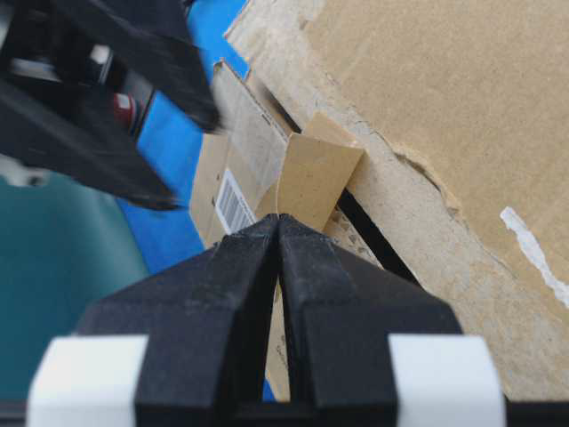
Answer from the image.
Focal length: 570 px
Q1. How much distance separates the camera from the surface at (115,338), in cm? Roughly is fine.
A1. Its depth is about 7 cm.

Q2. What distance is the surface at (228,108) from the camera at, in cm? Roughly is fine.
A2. About 27 cm from the camera.

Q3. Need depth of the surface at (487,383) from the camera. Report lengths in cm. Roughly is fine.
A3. 6 cm or so.

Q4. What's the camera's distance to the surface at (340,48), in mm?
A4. The depth is 219 mm.

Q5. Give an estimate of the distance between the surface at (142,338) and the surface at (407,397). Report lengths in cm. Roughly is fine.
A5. I'd say 3 cm.

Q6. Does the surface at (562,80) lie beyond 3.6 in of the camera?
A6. Yes.

